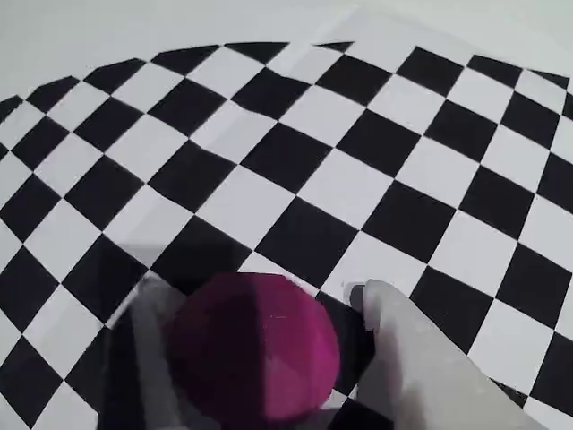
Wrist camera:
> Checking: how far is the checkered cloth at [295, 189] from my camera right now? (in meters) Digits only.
0.137
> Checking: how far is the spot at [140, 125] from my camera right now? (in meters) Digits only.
0.150
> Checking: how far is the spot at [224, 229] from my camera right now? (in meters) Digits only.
0.130
